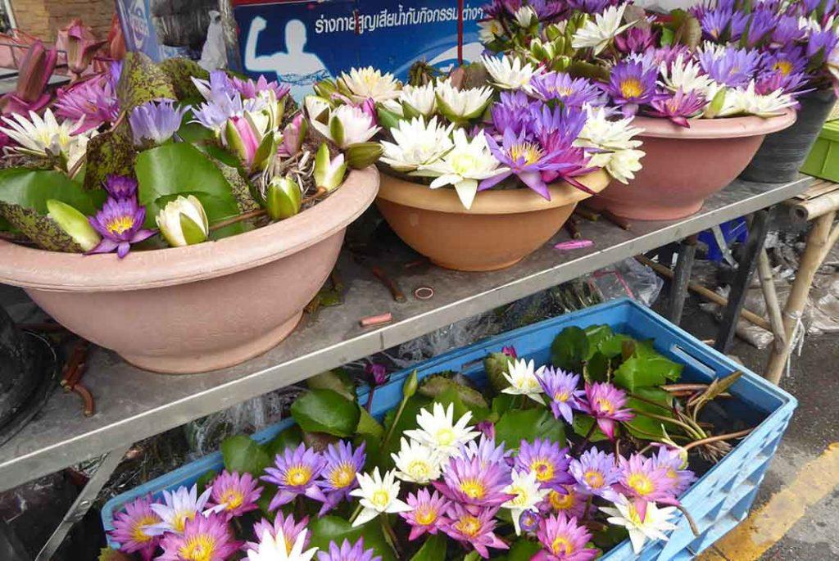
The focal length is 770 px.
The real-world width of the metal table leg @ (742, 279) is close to 0.04 m.
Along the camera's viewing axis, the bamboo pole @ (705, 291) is 2.15 m out.
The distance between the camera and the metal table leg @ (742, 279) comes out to 1.71 m.
